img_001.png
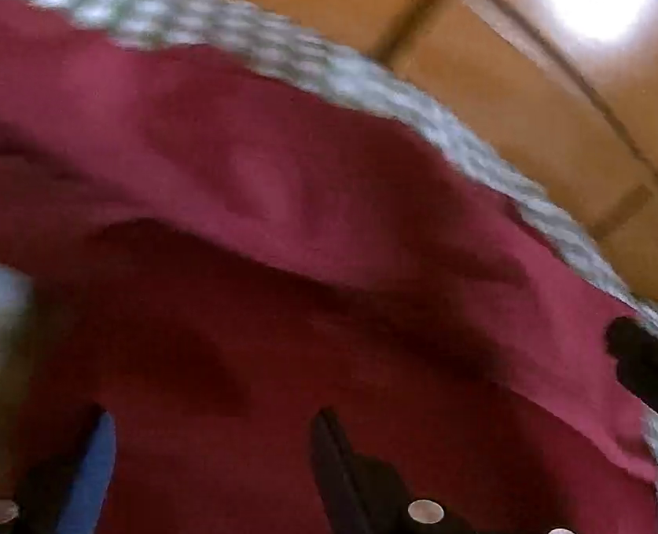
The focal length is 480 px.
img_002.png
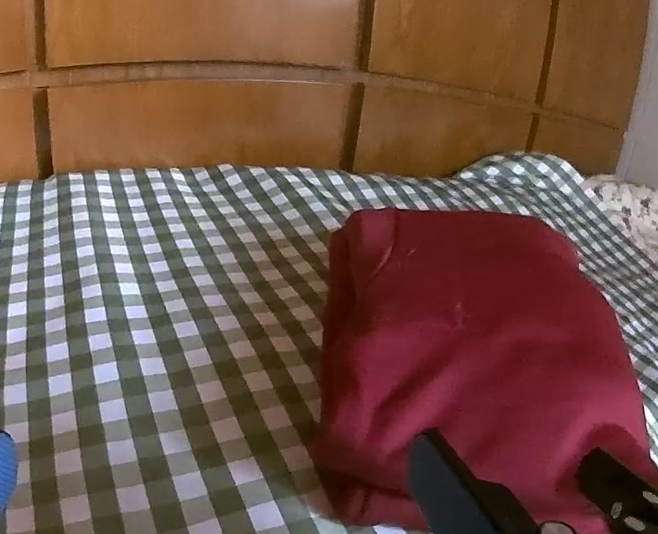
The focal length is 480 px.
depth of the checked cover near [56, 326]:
292 mm
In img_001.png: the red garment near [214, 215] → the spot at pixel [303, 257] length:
40 mm
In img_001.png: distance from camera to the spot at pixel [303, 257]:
192 mm
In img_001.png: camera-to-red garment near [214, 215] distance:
174 mm
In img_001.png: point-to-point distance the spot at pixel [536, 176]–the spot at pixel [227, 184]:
464 mm
